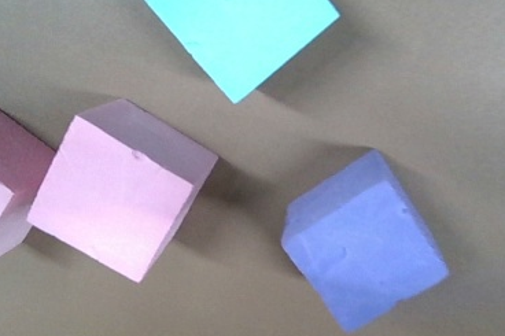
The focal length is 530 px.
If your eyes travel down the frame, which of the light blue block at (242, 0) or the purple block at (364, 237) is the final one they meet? The purple block.
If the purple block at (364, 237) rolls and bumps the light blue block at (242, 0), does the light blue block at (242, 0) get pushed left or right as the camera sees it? Left.
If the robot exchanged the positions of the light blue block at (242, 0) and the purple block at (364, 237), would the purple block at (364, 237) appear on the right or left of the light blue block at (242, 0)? Left.
